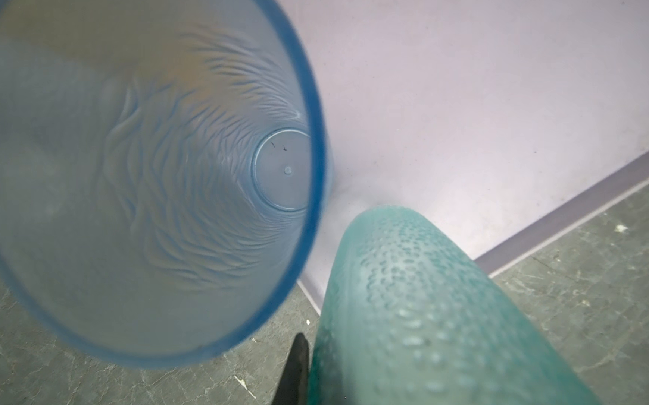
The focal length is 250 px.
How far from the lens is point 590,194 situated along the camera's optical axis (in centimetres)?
16.2

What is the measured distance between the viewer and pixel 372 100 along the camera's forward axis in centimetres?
17.0

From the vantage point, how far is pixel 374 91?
6.68 inches

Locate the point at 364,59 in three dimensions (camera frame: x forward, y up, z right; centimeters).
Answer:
(16.8, 8.9, 2.6)

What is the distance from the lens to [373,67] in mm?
168

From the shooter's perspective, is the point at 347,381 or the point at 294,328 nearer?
the point at 347,381

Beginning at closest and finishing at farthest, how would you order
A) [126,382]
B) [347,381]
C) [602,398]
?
[347,381] → [602,398] → [126,382]

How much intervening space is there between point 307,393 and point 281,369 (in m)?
0.17

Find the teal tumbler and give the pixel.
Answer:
(424, 314)

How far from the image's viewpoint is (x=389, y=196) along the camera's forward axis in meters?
0.18

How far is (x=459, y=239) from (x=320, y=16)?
0.559ft

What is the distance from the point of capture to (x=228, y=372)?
21.6cm

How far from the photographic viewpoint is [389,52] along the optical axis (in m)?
0.17

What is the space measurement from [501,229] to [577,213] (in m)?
0.04

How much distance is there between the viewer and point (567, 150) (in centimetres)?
16.1

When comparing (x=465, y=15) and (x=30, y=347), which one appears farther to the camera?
(x=30, y=347)

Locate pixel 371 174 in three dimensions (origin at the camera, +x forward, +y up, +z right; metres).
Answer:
(0.177, 0.018, 0.032)

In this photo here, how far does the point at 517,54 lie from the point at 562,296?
152mm
